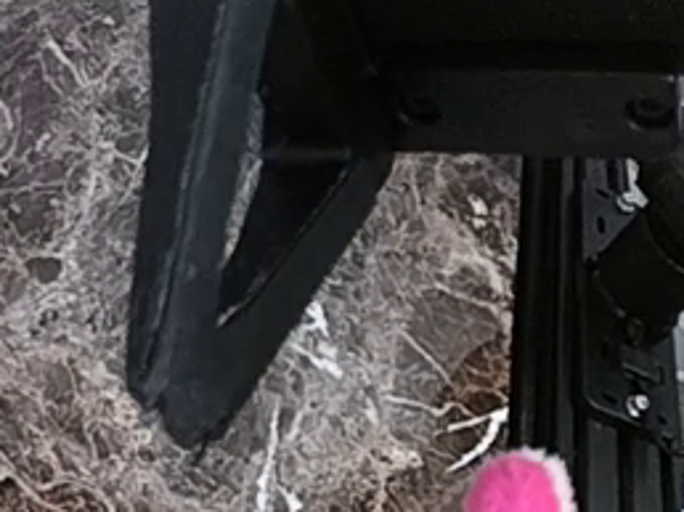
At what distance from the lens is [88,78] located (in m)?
0.493

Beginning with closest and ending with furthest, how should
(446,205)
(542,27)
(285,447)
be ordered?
(542,27), (285,447), (446,205)

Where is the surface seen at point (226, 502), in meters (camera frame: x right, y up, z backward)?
(-0.049, -0.101, -0.367)

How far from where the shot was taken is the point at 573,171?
634 mm

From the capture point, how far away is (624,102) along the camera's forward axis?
0.464 ft

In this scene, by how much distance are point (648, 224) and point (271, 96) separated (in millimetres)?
407

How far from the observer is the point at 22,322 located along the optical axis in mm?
382

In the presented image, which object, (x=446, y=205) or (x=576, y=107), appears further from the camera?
(x=446, y=205)

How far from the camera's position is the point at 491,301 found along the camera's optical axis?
20.16 inches

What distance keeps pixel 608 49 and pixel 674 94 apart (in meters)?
0.013

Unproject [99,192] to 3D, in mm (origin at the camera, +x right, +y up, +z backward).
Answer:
(-122, 32, -446)

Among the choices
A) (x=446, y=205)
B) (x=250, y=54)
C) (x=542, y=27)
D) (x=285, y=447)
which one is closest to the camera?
(x=250, y=54)

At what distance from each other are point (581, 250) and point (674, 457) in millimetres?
144

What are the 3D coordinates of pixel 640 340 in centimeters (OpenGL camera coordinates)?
(17.9, -5.1, -52.5)

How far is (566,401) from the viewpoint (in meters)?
0.483

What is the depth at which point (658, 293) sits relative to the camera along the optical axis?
50.6 centimetres

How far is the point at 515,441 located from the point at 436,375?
0.055 metres

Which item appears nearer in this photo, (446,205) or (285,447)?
(285,447)

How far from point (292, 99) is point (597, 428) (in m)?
0.386

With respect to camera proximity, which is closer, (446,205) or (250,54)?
(250,54)

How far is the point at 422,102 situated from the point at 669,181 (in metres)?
0.342

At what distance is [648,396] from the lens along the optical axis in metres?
0.501

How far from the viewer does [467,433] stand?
0.443 metres
